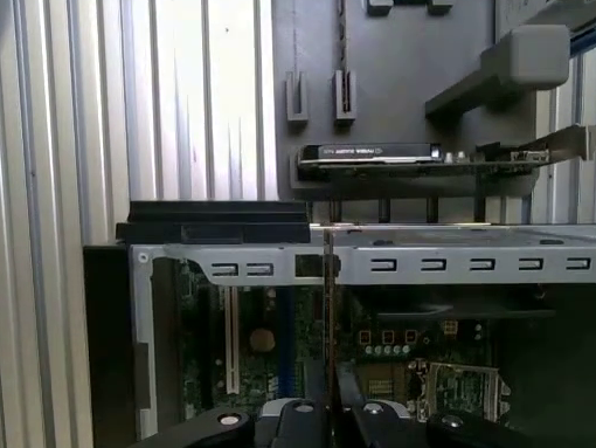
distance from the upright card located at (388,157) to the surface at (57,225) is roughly 25.9 centimeters
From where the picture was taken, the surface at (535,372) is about 31.2 centimeters away.
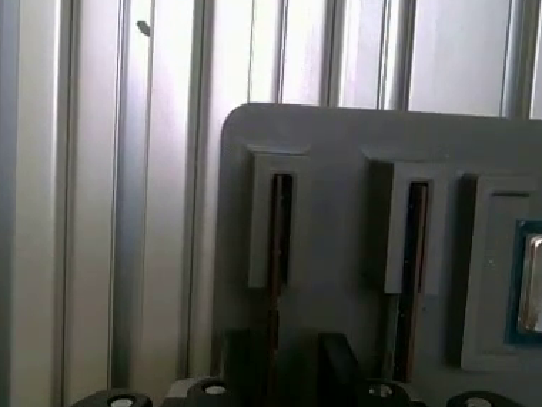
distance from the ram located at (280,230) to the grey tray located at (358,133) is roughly 3.9 centimeters
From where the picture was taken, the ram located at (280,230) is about 15.0 centimeters away.
